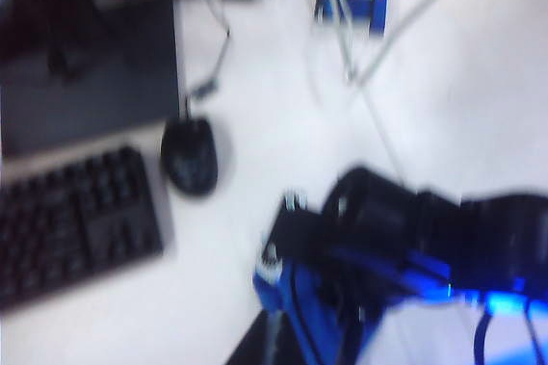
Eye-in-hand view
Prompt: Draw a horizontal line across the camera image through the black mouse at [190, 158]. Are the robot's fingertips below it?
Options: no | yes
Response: yes

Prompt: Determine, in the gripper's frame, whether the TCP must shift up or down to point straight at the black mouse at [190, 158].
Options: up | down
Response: down

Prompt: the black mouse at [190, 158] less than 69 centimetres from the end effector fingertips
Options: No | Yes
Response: Yes

